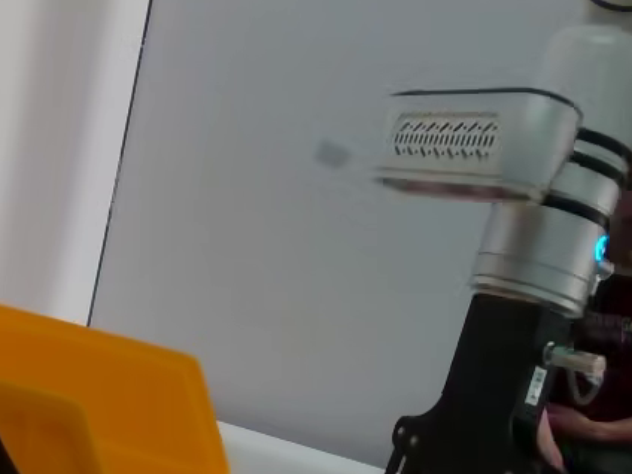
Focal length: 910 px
the spot at x=552, y=438 depth ... 2024 mm
distance from camera to the pale grey wall panel at x=303, y=185 ... 842 mm
sensor-to-spot at x=325, y=209 distance ... 839 mm
the spot at x=112, y=289 depth (from camera) ... 876 mm
distance between the pale grey wall panel at x=303, y=185 and the spot at x=552, y=438 ... 1388 mm
distance the spot at x=145, y=32 to the spot at x=376, y=304 ... 337 mm
distance camera to the spot at x=345, y=434 ... 841 mm
